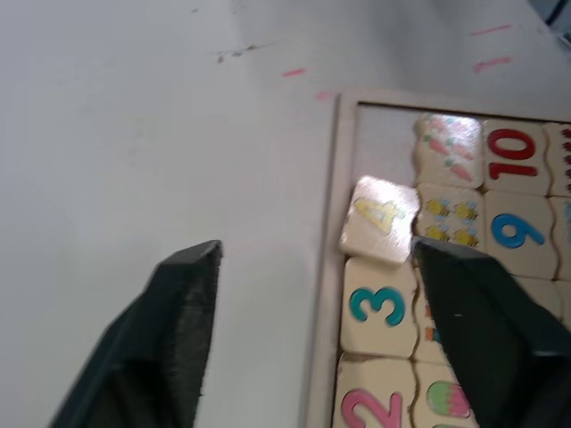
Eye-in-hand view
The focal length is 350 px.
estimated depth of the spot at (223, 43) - 197 mm.
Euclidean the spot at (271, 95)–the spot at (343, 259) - 92 mm.
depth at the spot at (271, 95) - 184 mm.
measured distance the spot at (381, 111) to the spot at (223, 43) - 95 mm.
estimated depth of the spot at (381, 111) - 179 mm.
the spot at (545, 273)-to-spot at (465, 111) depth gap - 28 mm.
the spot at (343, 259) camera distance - 155 mm.
